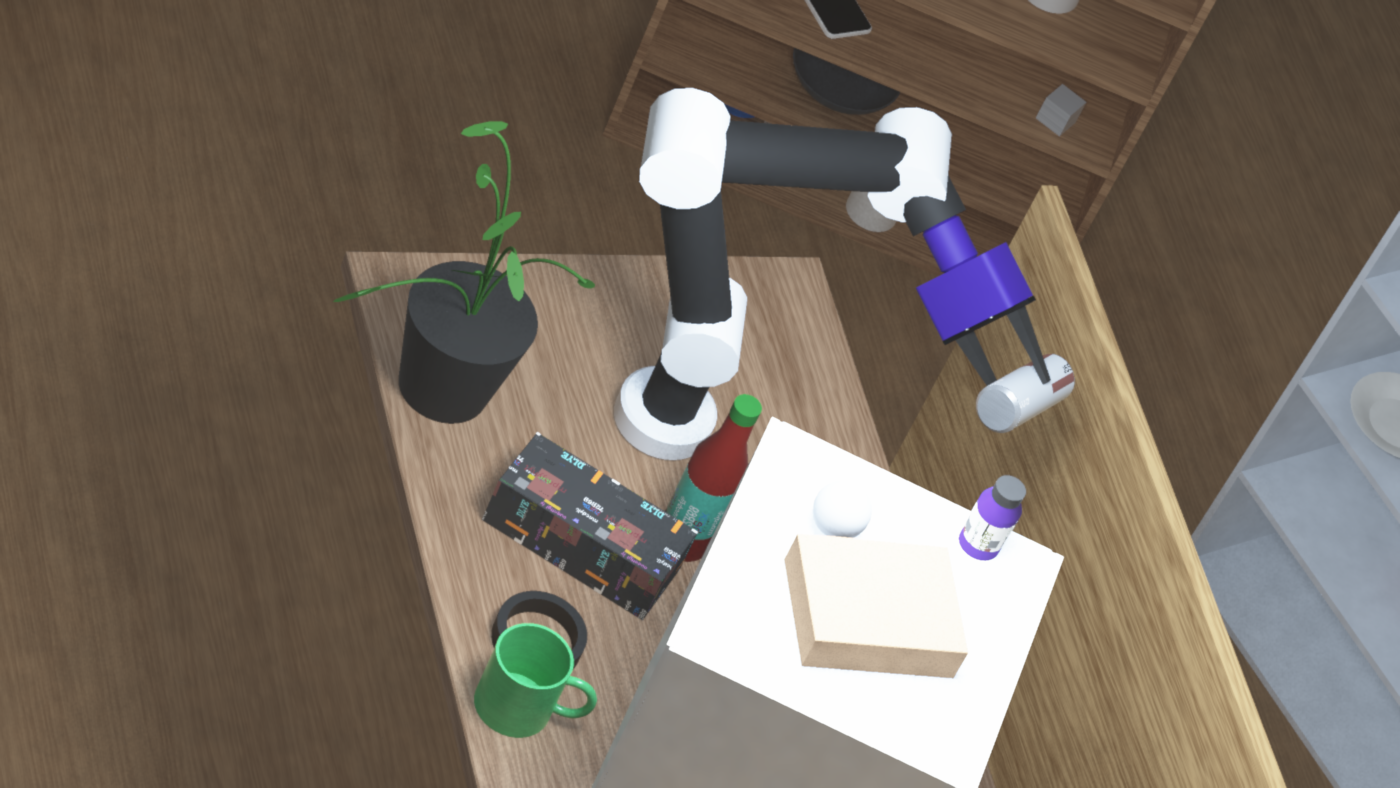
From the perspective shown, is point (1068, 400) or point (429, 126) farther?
point (429, 126)

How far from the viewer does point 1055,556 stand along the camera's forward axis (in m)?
3.950

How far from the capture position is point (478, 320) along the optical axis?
14.179ft

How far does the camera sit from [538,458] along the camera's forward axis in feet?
14.114

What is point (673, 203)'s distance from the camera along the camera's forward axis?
4.167m

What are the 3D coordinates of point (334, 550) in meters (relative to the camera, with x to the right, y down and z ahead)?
(-0.479, 0.205, 5.365)

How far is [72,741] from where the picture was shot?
5052 millimetres

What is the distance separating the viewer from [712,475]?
4.263 metres

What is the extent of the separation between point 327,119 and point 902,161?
5.585ft

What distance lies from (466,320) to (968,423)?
32.64 inches

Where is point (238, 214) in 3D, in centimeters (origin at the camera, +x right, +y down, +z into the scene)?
(-64.1, -24.9, 568.9)

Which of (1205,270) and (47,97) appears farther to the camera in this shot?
(1205,270)

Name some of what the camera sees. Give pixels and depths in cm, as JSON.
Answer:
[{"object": "mug", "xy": [528, 682], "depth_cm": 419.6}]

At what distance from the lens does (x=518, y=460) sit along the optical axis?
4.292 metres

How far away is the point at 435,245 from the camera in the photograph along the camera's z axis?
5764 mm

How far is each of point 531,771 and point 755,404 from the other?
1.456 ft

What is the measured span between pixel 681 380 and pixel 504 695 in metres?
0.443
